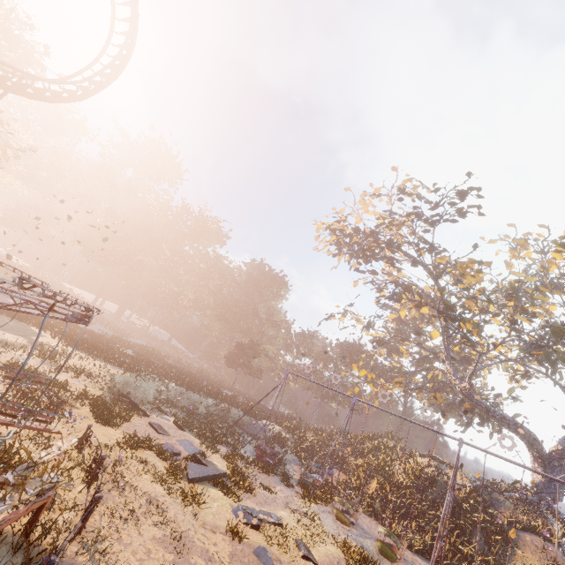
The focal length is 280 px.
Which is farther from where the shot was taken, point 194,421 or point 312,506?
point 194,421

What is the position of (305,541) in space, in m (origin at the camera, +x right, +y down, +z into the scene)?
(0.83, 9.54, 10.41)

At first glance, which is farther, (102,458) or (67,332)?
(67,332)

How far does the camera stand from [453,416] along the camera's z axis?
4406 centimetres

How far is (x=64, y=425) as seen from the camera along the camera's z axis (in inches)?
393

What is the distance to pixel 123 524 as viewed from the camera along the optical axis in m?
6.56

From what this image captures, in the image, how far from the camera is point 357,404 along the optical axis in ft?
183

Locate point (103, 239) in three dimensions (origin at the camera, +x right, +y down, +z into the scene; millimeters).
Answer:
(-15524, -3718, 24531)

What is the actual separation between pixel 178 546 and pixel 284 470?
13925 mm

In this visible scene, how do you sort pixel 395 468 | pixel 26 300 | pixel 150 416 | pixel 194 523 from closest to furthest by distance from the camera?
pixel 26 300 < pixel 194 523 < pixel 150 416 < pixel 395 468

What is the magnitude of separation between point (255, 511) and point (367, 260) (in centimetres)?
2225

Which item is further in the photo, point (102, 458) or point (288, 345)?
point (288, 345)

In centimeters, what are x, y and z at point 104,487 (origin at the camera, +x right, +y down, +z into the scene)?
(-480, 554, 763)

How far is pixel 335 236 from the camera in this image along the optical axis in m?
30.5

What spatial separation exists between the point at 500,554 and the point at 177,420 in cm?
2019

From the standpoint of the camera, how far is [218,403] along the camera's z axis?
90.1 ft

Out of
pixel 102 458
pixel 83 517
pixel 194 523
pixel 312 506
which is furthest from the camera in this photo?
pixel 312 506

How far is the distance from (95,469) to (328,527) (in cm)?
1178

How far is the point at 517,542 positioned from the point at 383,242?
70.7ft

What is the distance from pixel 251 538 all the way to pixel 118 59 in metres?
25.4

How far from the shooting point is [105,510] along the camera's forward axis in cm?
677

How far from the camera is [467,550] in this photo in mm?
15414

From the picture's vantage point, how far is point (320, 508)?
15.3 m
